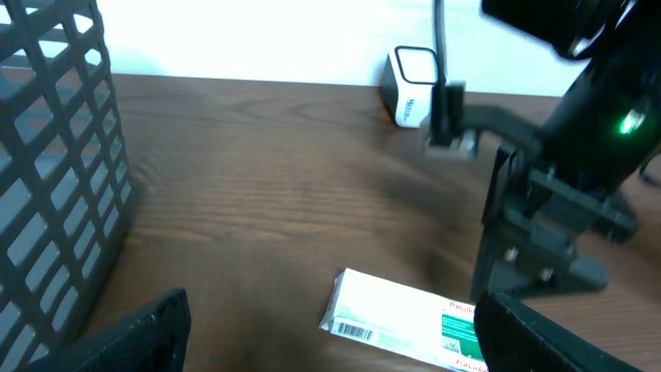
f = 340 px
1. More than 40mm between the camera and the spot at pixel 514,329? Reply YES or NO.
YES
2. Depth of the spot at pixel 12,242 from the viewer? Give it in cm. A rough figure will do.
It's roughly 15cm from the lens.
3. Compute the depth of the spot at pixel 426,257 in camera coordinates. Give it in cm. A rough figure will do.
34cm from the camera.
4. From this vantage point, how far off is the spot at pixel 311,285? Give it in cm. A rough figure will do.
Maybe 30cm.
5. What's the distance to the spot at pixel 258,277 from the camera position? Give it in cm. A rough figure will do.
About 30cm from the camera.
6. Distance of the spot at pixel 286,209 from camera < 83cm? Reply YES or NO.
YES
